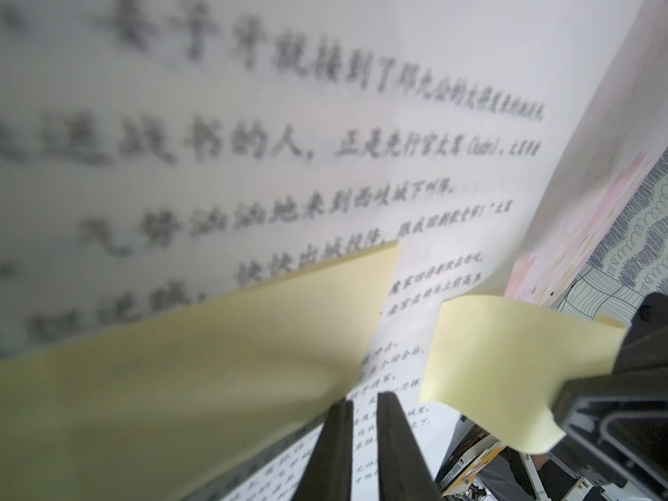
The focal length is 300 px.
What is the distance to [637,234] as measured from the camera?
0.452 m

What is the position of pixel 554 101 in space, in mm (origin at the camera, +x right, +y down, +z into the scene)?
(60, -38, 74)

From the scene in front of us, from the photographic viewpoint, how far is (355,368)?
8.8 centimetres

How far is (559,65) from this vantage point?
67 mm

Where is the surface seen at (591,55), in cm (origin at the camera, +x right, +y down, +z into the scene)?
(7.2, -5.1, 7.5)

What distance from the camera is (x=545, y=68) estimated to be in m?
0.064

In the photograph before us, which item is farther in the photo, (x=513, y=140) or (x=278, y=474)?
(x=278, y=474)

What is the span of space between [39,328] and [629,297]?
2.364 ft

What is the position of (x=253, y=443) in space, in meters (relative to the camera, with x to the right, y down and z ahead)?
(-0.018, 0.042, 0.074)

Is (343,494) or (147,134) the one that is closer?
(147,134)

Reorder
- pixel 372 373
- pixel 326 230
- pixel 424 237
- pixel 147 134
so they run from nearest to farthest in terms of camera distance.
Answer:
pixel 147 134 < pixel 326 230 < pixel 424 237 < pixel 372 373

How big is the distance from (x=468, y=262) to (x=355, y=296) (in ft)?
0.172

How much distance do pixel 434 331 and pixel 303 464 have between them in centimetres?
6.3

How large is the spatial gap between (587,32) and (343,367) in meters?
0.102

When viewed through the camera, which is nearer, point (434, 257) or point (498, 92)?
point (498, 92)

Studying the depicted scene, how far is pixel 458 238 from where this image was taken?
3.34 inches

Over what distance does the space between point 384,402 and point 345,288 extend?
4.3cm

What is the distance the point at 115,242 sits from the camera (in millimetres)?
35

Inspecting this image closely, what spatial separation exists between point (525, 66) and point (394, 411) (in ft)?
0.283

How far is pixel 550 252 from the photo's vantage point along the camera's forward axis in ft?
0.663

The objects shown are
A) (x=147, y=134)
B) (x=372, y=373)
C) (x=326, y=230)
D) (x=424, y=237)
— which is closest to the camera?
(x=147, y=134)

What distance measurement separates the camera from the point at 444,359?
126mm

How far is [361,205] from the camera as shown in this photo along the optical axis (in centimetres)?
5.4
